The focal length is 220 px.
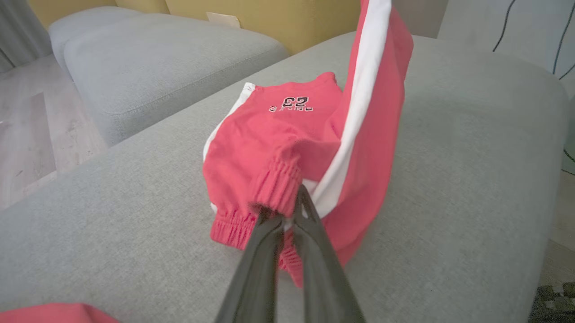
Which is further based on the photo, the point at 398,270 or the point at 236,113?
the point at 236,113

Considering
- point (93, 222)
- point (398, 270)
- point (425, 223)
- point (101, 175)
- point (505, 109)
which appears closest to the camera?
point (398, 270)

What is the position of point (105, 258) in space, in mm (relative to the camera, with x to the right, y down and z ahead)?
(-159, 76, 185)

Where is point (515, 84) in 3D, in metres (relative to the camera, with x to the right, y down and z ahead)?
(0.367, -0.141, 0.335)

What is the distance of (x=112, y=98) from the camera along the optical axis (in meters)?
0.492

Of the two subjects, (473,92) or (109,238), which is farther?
(473,92)

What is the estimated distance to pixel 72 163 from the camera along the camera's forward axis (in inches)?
35.02

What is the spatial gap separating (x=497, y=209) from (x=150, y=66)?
28.33 inches

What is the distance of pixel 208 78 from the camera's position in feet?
1.803

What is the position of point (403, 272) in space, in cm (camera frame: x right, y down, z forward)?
(8.9, 7.9, 16.7)

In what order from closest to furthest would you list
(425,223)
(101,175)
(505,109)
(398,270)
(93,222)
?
(398,270) → (425,223) → (93,222) → (101,175) → (505,109)

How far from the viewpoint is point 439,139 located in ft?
0.834

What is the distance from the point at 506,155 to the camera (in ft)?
0.798

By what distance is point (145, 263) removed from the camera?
7.02 inches

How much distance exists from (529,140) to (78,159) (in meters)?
1.365

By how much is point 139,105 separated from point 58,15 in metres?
2.361

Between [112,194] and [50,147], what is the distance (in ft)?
4.008

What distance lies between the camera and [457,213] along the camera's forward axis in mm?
197

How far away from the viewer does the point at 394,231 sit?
0.186m

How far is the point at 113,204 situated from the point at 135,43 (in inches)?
28.51

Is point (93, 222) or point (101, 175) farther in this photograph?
point (101, 175)

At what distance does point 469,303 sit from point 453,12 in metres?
1.066

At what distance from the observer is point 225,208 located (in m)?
0.179
